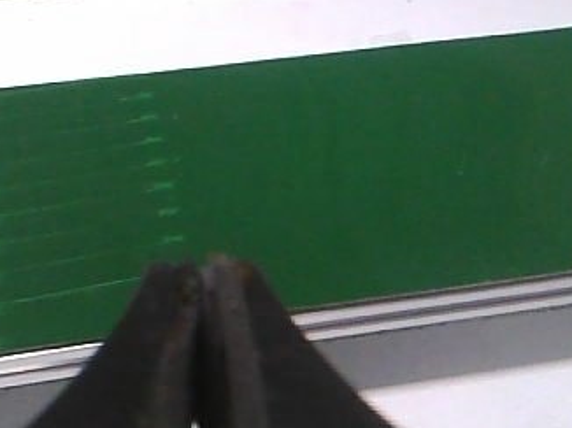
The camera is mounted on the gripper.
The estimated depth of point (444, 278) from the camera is 360 mm.
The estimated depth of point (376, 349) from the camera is 419 mm.
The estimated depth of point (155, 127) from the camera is 400 mm.
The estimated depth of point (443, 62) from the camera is 449 mm.
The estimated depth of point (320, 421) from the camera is 81 mm.
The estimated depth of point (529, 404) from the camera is 409 mm.
